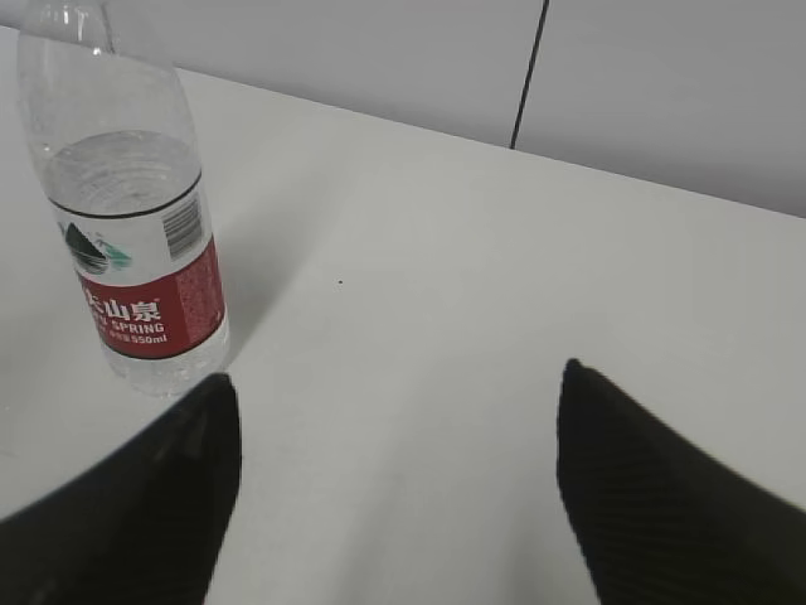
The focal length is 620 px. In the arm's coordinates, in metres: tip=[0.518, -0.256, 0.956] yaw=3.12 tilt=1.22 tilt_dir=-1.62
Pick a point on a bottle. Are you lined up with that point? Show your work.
Bottle: at (127, 203)
Spot straight below the gripper: below the picture
Offset right in the picture ≈ -0.101 m
Offset up in the picture ≈ 0.131 m
Picture right, in the arm's axes = (cos(yaw), sin(yaw)) = (cos(3.12), sin(3.12)) = (-1.000, 0.022)
Picture up, in the arm's axes = (-sin(yaw), cos(yaw)) = (-0.022, -1.000)
Move = offset right × picture right + offset up × picture up = -0.101 × (-1.000, 0.022) + 0.131 × (-0.022, -1.000) = (0.098, -0.133) m
Goal = tip + move = (0.518, -0.256) + (0.098, -0.133) = (0.616, -0.389) m
Distance to move = √(0.098² + (-0.133)²) = 0.165 m
Lined up (within 0.02 m)? 0.165 ≥ 0.02, so no
